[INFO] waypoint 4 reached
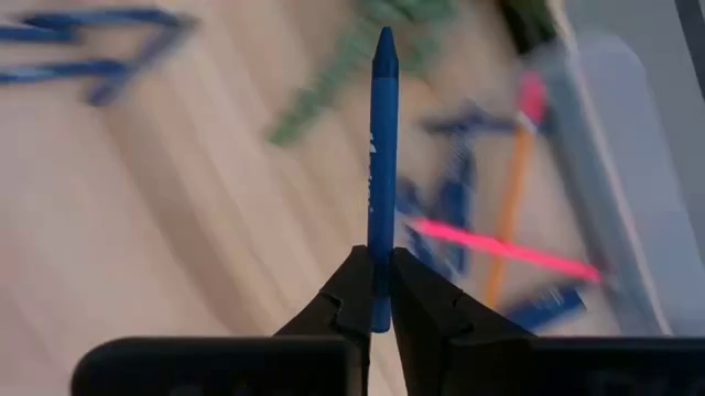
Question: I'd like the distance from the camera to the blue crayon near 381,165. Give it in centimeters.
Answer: 9.8

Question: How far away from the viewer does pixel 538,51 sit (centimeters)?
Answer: 23.3

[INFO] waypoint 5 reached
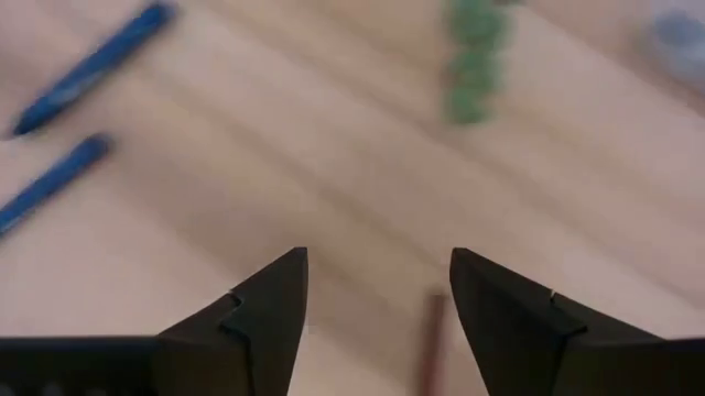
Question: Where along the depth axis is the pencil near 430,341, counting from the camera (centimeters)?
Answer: 13.7

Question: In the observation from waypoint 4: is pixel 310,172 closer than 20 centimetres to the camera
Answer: no

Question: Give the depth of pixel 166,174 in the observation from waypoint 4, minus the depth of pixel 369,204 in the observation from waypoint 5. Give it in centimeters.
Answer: 10.2

